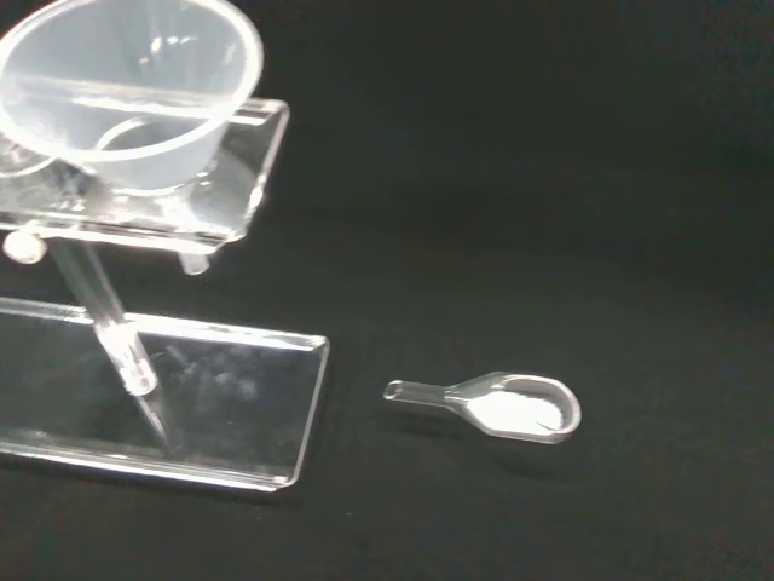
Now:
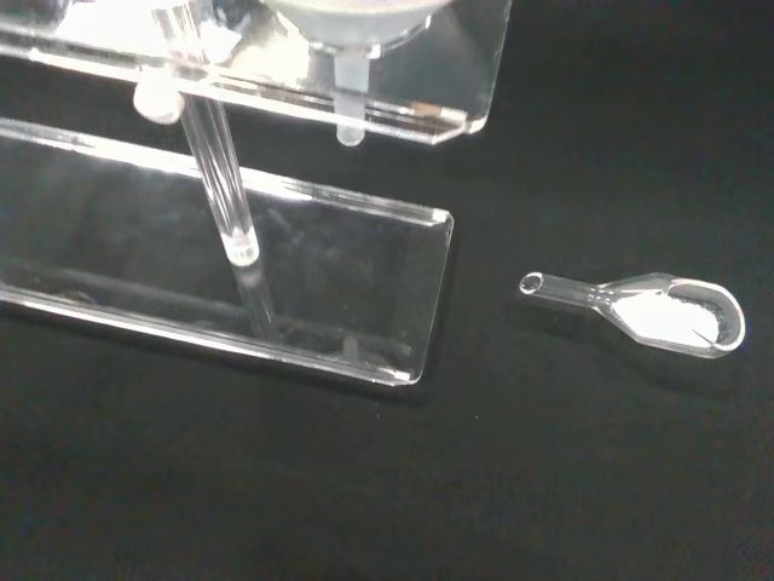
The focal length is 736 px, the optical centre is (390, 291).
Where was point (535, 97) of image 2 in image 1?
[401, 240]
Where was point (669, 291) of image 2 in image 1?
[507, 387]
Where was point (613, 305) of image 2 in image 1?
[466, 404]
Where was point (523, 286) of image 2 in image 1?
[386, 393]
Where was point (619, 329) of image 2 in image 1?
[472, 425]
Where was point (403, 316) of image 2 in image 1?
[282, 428]
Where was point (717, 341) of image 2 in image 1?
[560, 429]
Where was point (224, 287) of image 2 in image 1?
[123, 415]
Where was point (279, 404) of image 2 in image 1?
[165, 515]
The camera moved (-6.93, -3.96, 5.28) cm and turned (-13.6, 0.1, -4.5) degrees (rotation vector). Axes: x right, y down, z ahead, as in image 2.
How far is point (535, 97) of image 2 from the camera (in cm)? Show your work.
Match in image 1: (401, 240)
Lens distortion: small
With the camera's turn undone = (401, 240) rotated by (13.6, -0.1, 4.5) degrees = (411, 59)
Disparity in x = 411 - 535 = -124 px
Pixels from centre = 411 - 390 = 21 px
Depth = (focal length * move right - pixels from centre * move ahead) / disparity = (736 * (-6.93) - 21 * 5.28) / (-124) = (-5100.48 - 110.88) / (-124) = -5211.36 / (-124) = 42.0 cm
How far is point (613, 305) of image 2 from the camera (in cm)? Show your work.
Match in image 1: (466, 404)
Lens distortion: small
With the camera's turn undone = (466, 404) rotated by (13.6, -0.1, 4.5) degrees = (462, 234)
Disparity in x = 462 - 613 = -151 px
Pixels from centre = 462 - 390 = 72 px
Depth = (focal length * move right - pixels from centre * move ahead) / disparity = (736 * (-6.93) - 72 * 5.28) / (-151) = (-5100.48 - 380.16) / (-151) = -5480.64 / (-151) = 36.3 cm
